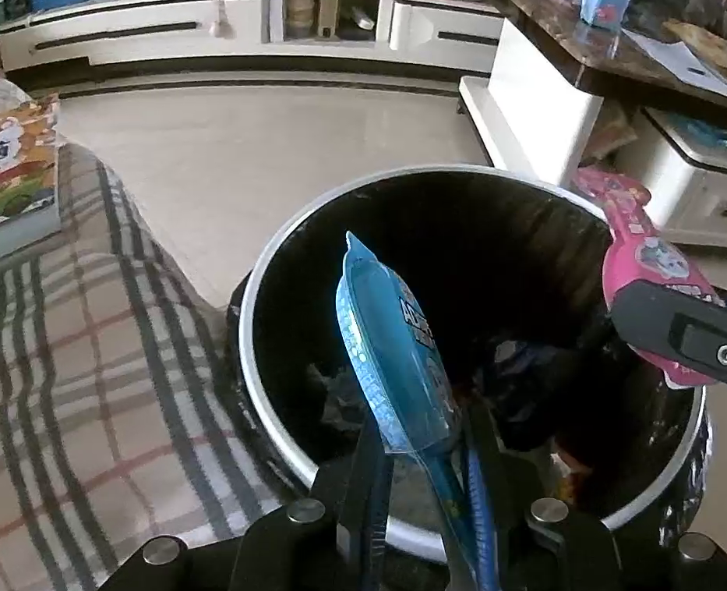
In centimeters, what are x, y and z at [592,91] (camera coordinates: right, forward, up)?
(37.8, 71.7, 35.0)

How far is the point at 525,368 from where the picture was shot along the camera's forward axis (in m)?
0.262

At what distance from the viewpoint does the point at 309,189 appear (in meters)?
1.113

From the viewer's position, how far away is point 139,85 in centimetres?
148.1

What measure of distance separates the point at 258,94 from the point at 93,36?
72.7 cm

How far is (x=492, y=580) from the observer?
0.215 feet

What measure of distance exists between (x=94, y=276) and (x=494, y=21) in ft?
5.137

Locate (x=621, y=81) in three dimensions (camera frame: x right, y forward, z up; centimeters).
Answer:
(42.7, 69.5, 36.9)

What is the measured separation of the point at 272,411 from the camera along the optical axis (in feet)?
0.546

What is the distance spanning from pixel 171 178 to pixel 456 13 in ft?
3.339

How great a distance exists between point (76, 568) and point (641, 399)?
10.38 inches

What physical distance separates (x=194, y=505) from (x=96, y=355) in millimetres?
86

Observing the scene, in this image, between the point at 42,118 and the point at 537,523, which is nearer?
the point at 537,523

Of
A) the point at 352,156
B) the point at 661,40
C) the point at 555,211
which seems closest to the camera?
the point at 555,211

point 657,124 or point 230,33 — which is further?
point 230,33

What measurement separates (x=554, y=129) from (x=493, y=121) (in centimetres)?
28.8

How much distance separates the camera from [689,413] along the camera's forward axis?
17.5 centimetres

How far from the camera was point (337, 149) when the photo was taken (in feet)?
4.036

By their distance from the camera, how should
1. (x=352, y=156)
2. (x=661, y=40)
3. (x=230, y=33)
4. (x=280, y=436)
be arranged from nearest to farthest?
(x=280, y=436) < (x=661, y=40) < (x=352, y=156) < (x=230, y=33)

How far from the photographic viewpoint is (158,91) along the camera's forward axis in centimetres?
144.2

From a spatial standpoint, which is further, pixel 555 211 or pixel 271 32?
pixel 271 32

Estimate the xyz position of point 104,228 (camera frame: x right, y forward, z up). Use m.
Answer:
(-0.154, 0.259, 0.039)

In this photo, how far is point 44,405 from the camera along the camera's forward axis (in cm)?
17.6
